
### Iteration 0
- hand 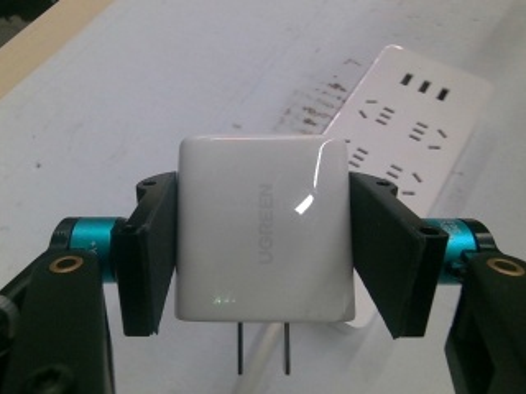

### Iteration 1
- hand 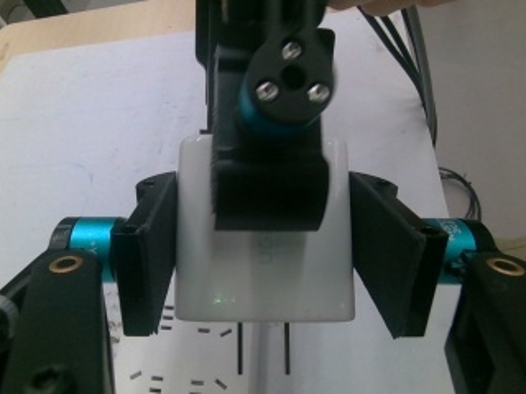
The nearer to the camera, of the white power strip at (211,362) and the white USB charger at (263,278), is the white USB charger.
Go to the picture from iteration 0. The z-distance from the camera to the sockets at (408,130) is 262 millimetres.
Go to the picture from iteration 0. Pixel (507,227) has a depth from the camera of 261 millimetres.
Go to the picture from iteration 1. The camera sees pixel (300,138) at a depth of 81 millimetres.
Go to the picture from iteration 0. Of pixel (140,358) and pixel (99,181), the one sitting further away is pixel (99,181).
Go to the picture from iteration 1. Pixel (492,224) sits 950 millimetres from the camera.
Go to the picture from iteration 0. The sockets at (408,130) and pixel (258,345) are 180 millimetres apart.
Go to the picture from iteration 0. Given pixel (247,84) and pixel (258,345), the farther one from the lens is pixel (247,84).
